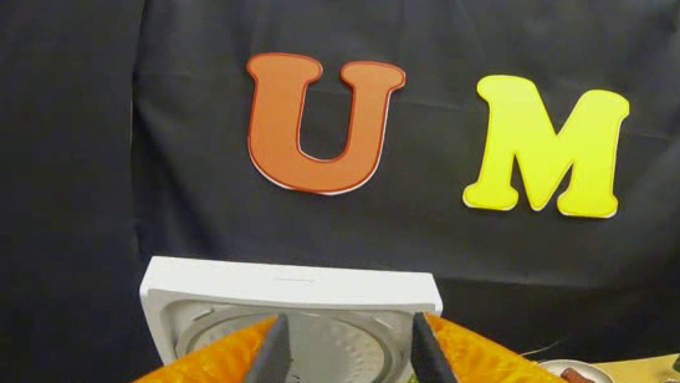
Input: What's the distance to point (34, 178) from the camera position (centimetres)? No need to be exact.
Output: 58 cm
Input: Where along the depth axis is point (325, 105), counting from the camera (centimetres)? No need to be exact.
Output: 75 cm
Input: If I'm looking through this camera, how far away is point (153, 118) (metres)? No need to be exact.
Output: 0.78 m
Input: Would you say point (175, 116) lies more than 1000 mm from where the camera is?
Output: no
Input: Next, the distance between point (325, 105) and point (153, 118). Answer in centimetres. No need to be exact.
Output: 38 cm
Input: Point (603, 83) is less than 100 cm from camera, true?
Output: yes
